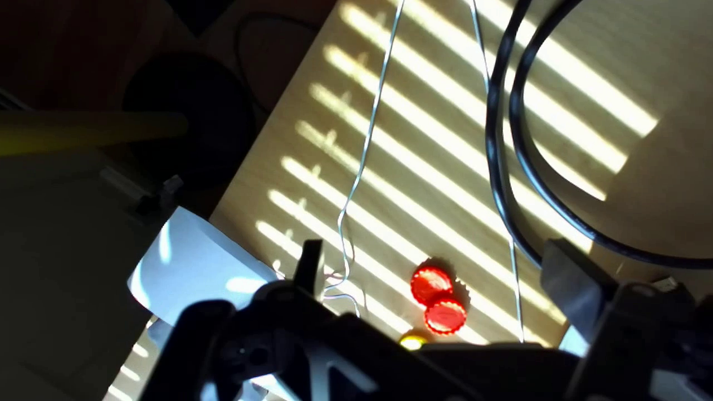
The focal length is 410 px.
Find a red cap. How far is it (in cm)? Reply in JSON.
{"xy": [431, 284], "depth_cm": 30.7}
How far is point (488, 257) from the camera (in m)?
0.301
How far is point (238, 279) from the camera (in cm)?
31.8
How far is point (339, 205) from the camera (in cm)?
30.5
